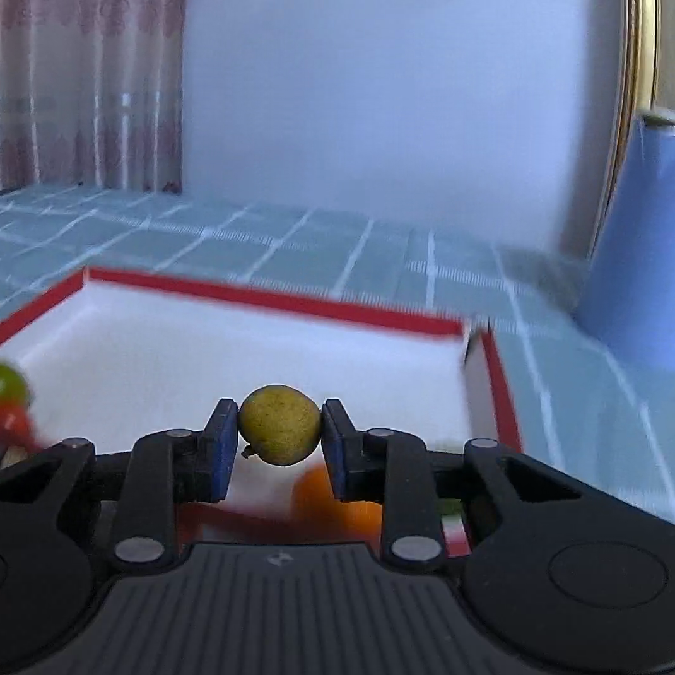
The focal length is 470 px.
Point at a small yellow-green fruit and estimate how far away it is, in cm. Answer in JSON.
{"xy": [279, 425], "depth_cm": 12.6}
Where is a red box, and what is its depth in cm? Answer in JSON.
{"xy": [499, 383], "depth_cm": 25.6}
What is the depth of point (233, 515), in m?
0.171
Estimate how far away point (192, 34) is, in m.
1.232
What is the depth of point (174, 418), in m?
0.259
